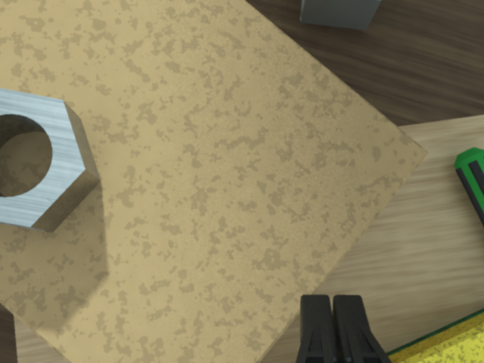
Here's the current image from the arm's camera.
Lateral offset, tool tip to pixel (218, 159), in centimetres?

2.9 left

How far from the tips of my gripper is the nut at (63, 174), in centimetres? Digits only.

7.2

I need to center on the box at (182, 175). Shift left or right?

left

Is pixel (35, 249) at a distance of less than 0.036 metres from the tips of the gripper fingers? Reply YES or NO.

NO

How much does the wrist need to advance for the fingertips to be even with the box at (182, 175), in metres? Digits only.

0.034

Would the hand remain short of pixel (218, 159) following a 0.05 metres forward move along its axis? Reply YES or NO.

NO

